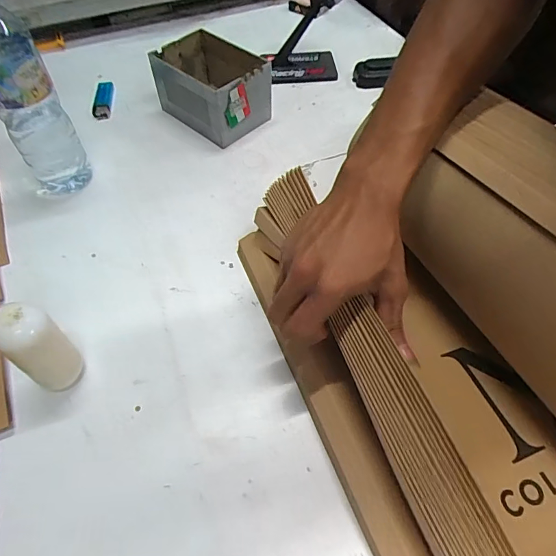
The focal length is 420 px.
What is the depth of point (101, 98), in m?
0.634
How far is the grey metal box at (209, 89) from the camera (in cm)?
59.9
